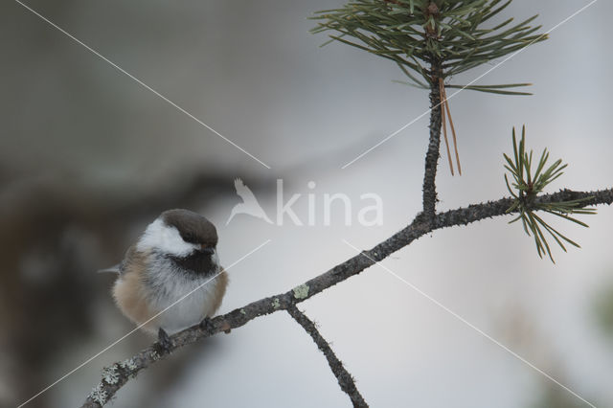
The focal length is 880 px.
- Please work out how wide the bird at (x=171, y=275) is. Use a full sentence.
- To grasp the bird at (x=171, y=275), the gripper must open about 6.3 cm.
- Determine the length of the brown pine needle at (x=444, y=122). Use a full sentence.
- The maximum extent of the brown pine needle at (x=444, y=122) is roughly 4.3 cm.
- For my lab report, what is the width of the brown pine needle at (x=444, y=122)? Use a full sentence.
- The real width of the brown pine needle at (x=444, y=122) is roughly 0.2 cm.
